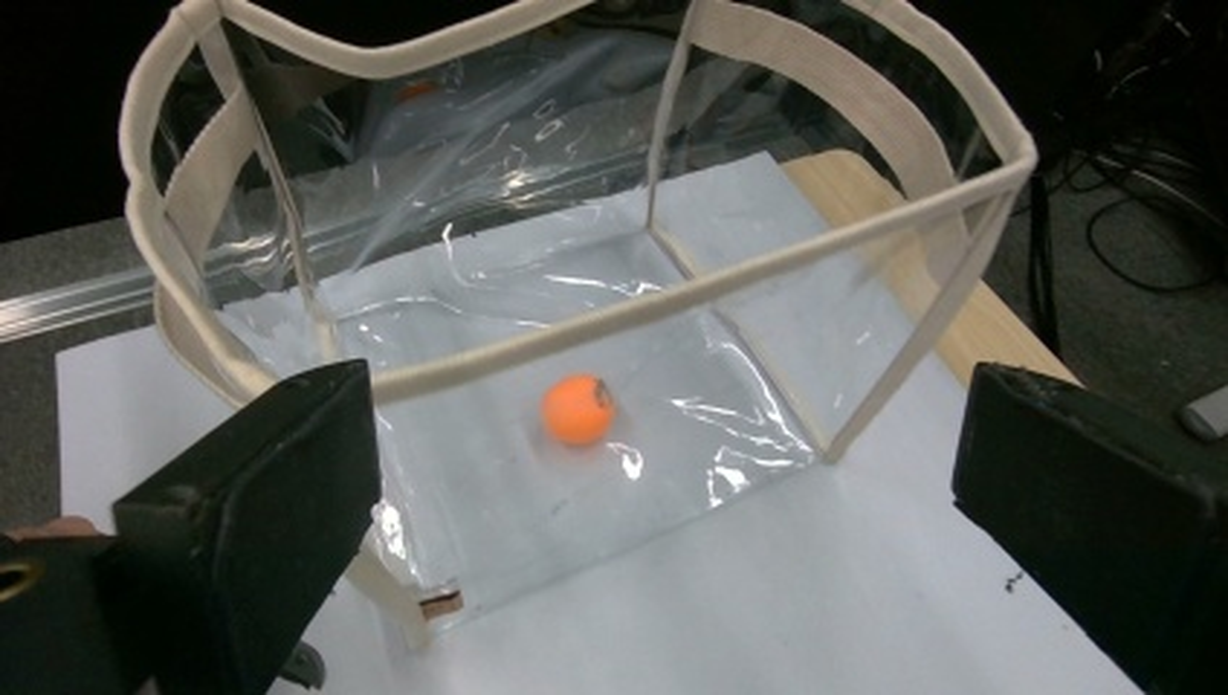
Q1. How far away from the viewer does the orange ball sit? Tell me briefly.
A1. Close to 0.359 m.

Q2. how wide would u say the orange ball is
Tell me briefly.
A2. Best guess: 0.042 m.

